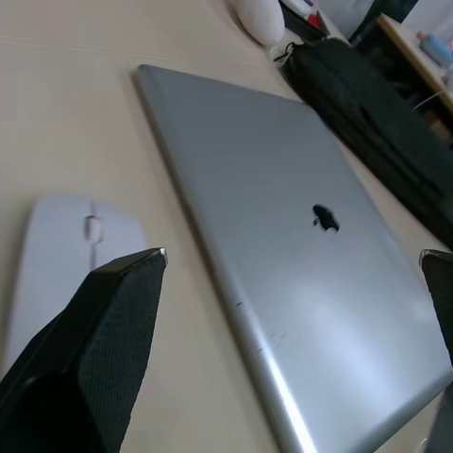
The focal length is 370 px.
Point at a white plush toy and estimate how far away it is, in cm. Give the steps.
Location: (261, 16)
Endpoints: (242, 23), (283, 23)
Size in pixels = 283 − 242 = 41 px
Real size ≈ 5.6 cm
Depth = focal length × real size ÷ size in pixels = 370 × 5.6 ÷ 41 = 50.5 cm
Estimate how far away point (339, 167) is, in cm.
39.3
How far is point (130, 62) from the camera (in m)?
0.297
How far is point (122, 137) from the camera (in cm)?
23.9
